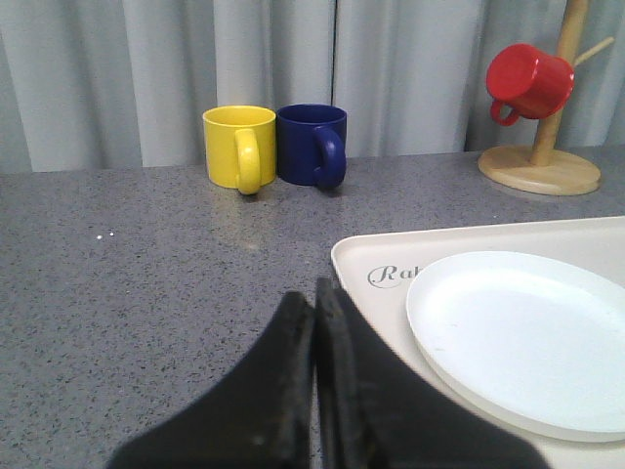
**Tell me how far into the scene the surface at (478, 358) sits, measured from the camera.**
approximately 33.5 cm

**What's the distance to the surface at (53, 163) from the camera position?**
approximately 62.3 cm

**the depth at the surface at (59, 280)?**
approximately 41.3 cm

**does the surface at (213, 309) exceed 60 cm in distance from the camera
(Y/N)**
N

